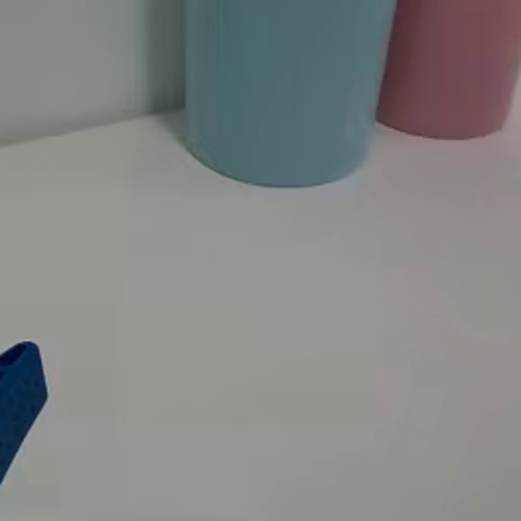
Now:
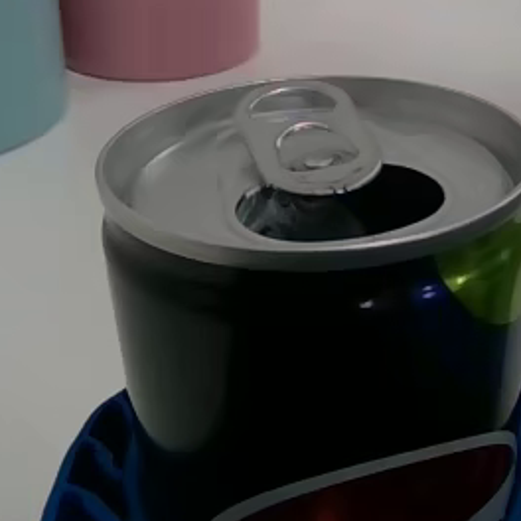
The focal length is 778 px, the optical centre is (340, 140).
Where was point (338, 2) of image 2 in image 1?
out of view
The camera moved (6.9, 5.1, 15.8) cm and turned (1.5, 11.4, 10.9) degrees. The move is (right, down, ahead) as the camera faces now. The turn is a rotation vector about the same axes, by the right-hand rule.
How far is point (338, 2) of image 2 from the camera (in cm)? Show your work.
In image 1: out of view, so can't triangulate
Estimated depth ≈ 68.0 cm
